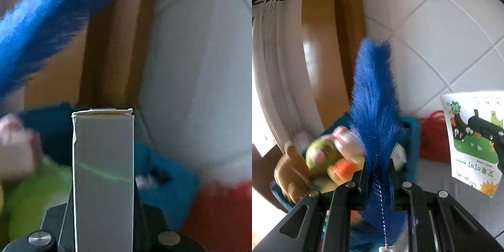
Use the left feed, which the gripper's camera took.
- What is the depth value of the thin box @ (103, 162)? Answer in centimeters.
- 7.5 cm.
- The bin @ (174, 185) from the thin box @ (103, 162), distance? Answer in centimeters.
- 42.1 cm.
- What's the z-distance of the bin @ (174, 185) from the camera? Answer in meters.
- 0.475 m.
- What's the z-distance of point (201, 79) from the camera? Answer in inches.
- 25.8 in.
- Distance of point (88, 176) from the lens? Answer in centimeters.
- 7.4 cm.
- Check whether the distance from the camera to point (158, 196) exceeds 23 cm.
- Yes.
